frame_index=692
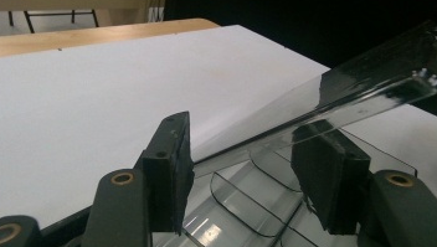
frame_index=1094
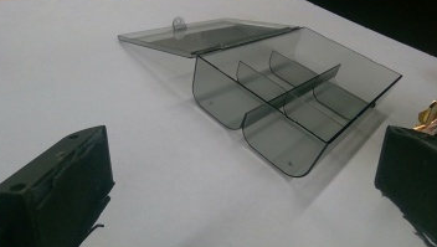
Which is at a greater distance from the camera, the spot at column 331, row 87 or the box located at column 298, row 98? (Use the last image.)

spot at column 331, row 87

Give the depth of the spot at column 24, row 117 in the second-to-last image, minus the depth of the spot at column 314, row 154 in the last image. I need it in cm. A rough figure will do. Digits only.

5

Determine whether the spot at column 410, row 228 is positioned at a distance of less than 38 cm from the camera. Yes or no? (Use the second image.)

Yes.

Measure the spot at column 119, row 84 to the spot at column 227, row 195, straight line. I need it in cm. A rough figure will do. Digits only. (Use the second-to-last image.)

18

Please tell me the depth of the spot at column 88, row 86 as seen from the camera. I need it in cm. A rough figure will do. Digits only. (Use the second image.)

23

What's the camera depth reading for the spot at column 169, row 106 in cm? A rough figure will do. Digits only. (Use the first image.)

29

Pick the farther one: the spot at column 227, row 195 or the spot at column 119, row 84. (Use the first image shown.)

spot at column 119, row 84

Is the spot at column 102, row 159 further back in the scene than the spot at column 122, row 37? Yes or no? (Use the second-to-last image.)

No.

